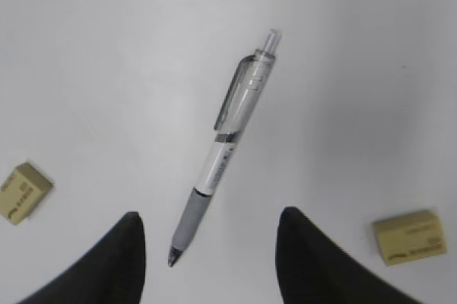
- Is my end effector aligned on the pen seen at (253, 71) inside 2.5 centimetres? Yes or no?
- no
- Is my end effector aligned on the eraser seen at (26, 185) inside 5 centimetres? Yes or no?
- no
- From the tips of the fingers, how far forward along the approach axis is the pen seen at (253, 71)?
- 9.5 centimetres ahead.
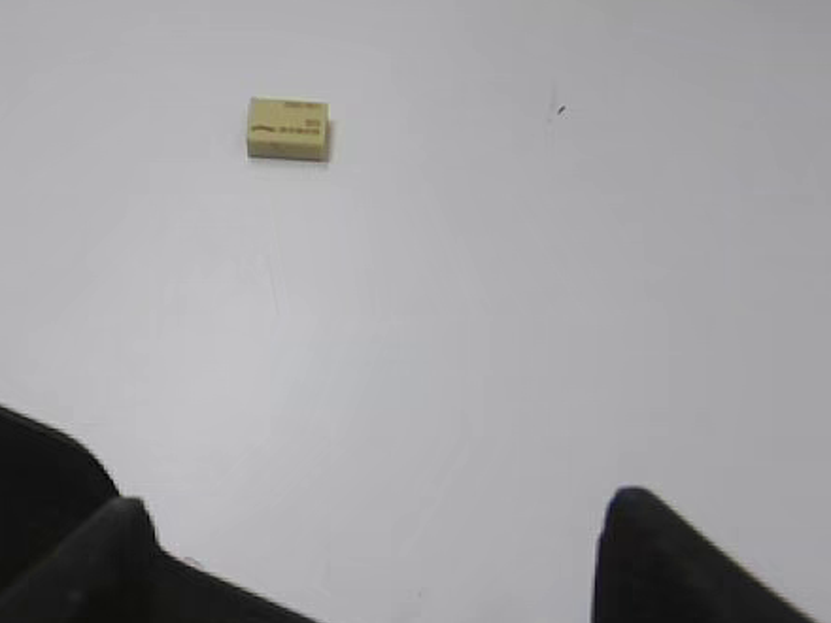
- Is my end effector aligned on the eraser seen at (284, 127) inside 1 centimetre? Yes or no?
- no
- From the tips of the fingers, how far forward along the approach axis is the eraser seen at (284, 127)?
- 27.5 centimetres ahead.
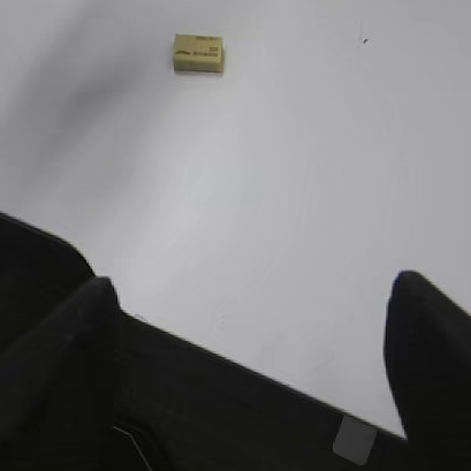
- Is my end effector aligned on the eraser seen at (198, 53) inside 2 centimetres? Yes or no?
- no
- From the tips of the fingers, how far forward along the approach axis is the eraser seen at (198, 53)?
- 27.4 centimetres ahead.
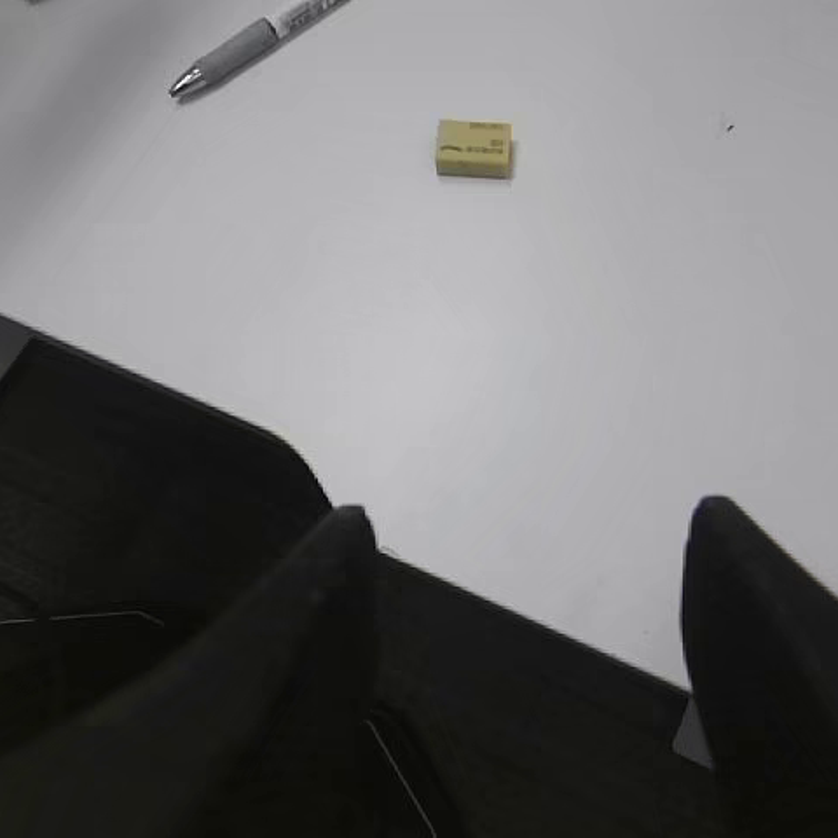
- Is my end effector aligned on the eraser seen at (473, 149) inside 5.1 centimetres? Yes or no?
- yes
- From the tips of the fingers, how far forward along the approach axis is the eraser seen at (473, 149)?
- 27.3 centimetres ahead.
